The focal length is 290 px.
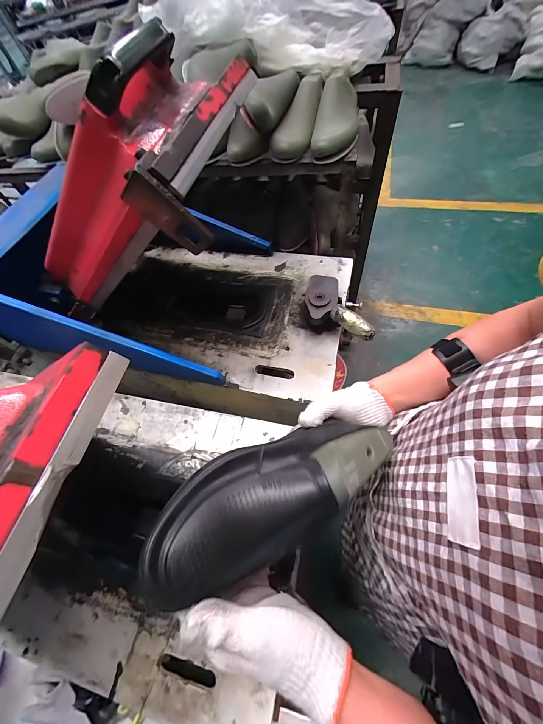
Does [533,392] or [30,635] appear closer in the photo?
[533,392]

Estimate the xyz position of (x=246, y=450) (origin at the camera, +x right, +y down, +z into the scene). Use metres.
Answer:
(-0.028, 0.095, 0.329)

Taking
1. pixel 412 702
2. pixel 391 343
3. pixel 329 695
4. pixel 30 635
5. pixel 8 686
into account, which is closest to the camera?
pixel 329 695

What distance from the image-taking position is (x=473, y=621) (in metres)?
0.197

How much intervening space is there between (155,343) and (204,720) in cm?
58.9

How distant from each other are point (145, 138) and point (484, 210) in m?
2.515

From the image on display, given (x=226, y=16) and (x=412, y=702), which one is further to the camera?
(x=226, y=16)

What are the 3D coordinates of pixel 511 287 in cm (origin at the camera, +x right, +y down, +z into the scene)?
(139.0, -43.9, 171.1)

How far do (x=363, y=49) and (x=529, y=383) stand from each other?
808 millimetres

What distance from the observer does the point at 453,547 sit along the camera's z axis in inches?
8.82

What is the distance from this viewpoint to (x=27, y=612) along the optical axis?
46.2cm

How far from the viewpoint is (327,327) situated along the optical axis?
0.636m

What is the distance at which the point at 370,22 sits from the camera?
59.4 centimetres

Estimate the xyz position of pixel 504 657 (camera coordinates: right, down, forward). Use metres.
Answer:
(0.128, 0.161, 0.173)

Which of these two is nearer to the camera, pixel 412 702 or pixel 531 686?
pixel 531 686

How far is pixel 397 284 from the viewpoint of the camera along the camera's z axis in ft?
5.778

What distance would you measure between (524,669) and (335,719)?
0.462 ft

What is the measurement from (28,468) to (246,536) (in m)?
0.174

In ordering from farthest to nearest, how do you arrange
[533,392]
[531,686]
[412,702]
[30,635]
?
[30,635] → [412,702] → [533,392] → [531,686]

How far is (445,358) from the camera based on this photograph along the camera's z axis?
1.289 ft

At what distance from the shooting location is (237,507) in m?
0.270

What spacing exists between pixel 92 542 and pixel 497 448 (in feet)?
1.886

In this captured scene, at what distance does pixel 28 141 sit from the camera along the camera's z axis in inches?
28.23
